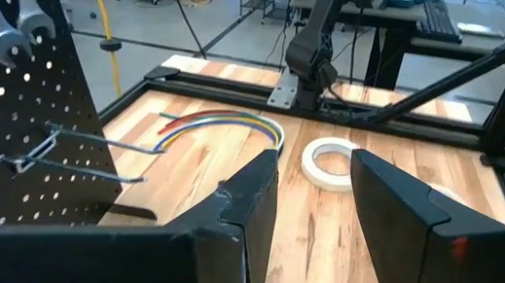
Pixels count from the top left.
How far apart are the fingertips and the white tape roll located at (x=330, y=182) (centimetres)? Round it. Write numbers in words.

Forty-one centimetres

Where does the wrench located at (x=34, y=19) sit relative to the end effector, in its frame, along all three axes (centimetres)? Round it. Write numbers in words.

Left by twenty-three centimetres, up by four centimetres and forward by eighteen centimetres

